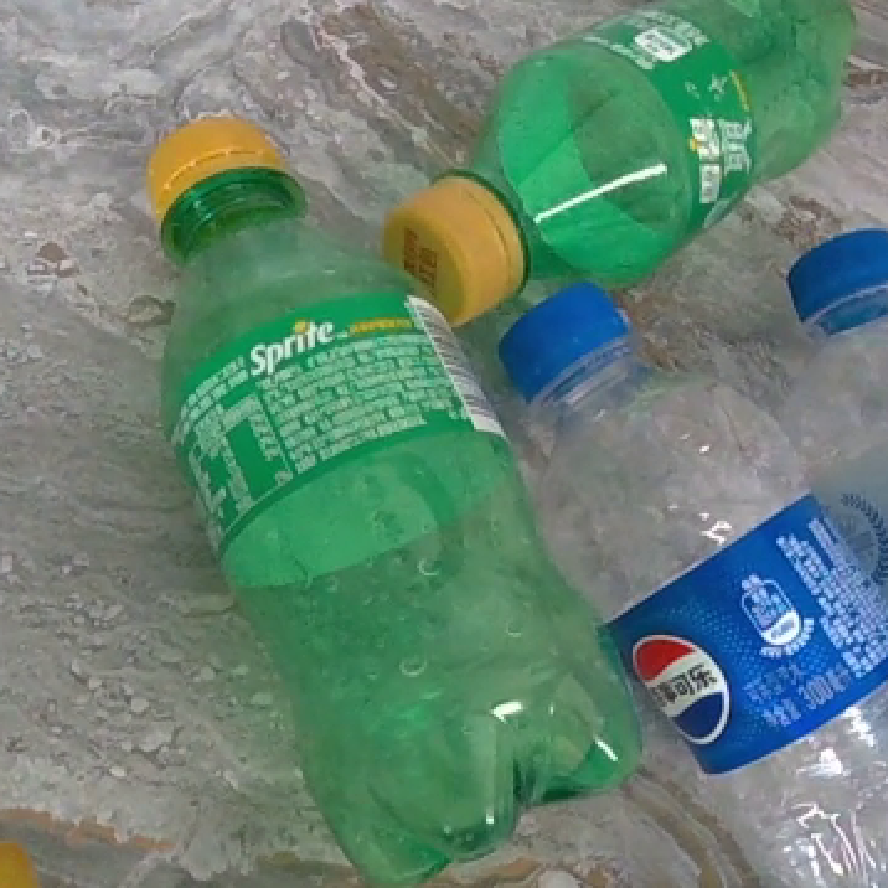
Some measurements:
Question: Teleop here, how wide is the green bottle @ (452, 680) so I can set the jaws?
[A] 0.03 meters [B] 0.06 meters
Answer: [B] 0.06 meters

Question: How much distance separates the camera from the green bottle @ (452, 680)?
[A] 0.16 meters [B] 0.30 meters [C] 0.08 meters [D] 0.04 meters
Answer: [A] 0.16 meters

